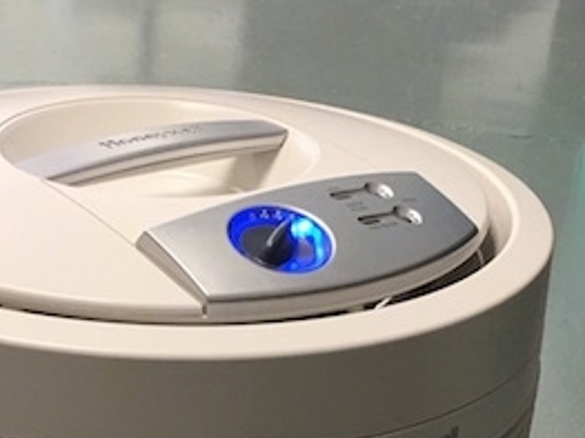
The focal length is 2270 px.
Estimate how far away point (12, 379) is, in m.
1.254
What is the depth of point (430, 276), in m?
1.354
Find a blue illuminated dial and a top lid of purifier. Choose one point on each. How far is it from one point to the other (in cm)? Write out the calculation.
Blue illuminated dial: at (281, 239), depth ≈ 133.9 cm
Top lid of purifier: at (150, 203), depth ≈ 137.2 cm
Offset in the image plane ≈ 8.2 cm
Depth offset = 137.2 - 133.9 = 3.3 cm
Straight-line distance = sqrt(offset in the image plane^2 + depth offset^2) = sqrt(8.2^2 + 3.3^2) = 8.8 cm
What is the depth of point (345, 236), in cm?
134.5
